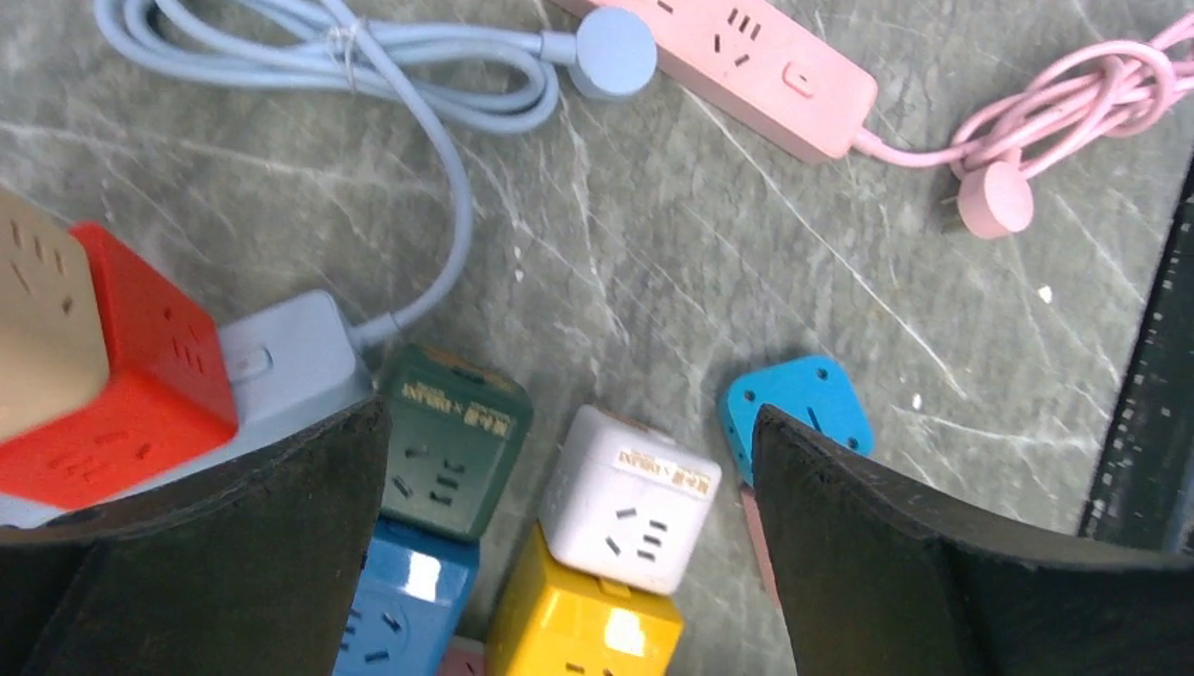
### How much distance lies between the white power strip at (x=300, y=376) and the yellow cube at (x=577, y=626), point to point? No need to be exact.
Close to 139 mm.

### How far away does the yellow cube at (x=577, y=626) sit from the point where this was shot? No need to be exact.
About 224 mm from the camera.

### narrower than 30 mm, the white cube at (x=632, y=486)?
no

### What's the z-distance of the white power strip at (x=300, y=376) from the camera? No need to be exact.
Estimated at 228 mm.

